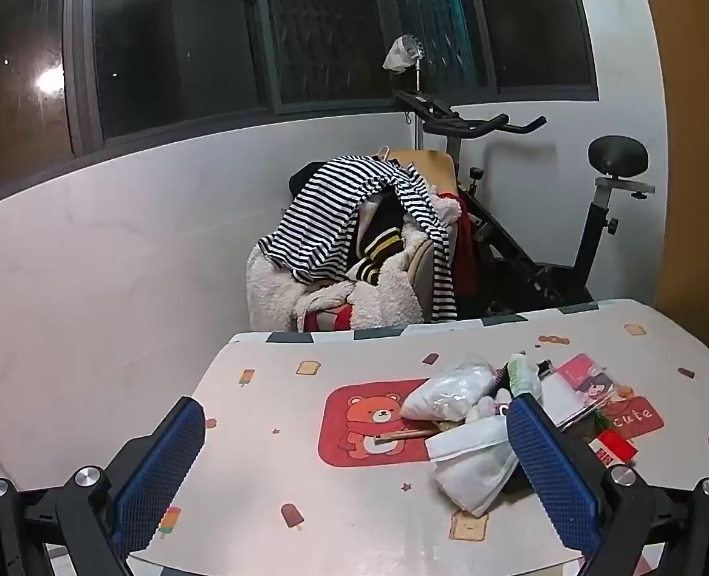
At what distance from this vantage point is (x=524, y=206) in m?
1.415

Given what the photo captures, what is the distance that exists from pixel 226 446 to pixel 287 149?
41.89 inches

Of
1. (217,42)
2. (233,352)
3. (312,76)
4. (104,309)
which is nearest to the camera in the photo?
(233,352)

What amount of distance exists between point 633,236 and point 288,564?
1438mm

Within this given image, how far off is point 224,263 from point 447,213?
2.375 feet

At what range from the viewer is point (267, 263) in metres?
1.111

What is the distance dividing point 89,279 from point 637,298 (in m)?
1.882

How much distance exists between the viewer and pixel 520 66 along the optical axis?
1279 mm

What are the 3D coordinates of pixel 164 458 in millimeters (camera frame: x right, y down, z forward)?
(-49, 44, 81)

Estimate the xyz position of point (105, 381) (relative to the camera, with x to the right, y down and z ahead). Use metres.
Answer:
(-0.777, 0.290, 0.954)

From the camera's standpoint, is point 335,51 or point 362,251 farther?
point 335,51

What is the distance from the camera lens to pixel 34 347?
780mm

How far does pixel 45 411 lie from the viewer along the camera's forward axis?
0.810 metres

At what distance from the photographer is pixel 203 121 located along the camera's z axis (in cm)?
117.0

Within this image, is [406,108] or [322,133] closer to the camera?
[406,108]

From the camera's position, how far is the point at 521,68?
128.2cm

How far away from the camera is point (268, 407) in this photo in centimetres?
57.3

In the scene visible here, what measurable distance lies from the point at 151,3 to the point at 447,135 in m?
1.170

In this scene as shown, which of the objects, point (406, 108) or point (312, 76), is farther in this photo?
point (312, 76)

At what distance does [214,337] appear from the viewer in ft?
3.948

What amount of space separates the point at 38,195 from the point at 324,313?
2.955 feet

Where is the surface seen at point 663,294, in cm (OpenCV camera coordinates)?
(71.1, 1.5, 64.4)

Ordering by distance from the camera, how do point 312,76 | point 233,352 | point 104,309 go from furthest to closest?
point 312,76 → point 104,309 → point 233,352
